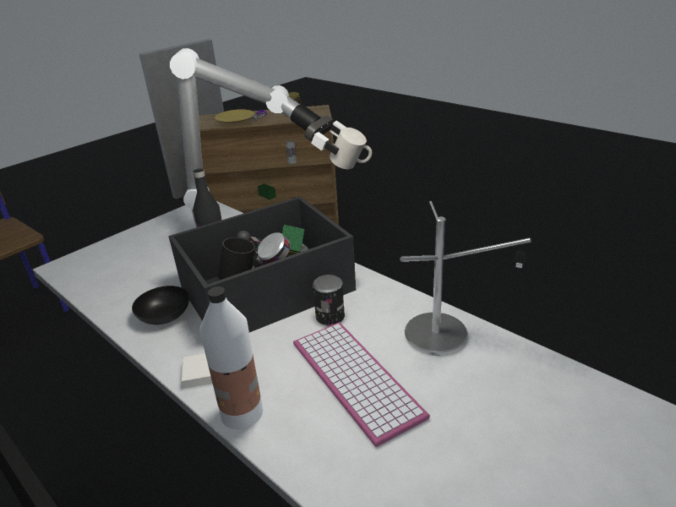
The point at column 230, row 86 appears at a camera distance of 1.5 meters.
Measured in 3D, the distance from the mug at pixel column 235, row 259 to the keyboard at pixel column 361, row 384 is 0.5 meters.
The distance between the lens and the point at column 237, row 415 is 1.1 meters.
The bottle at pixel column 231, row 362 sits 1.0 meters from the camera.
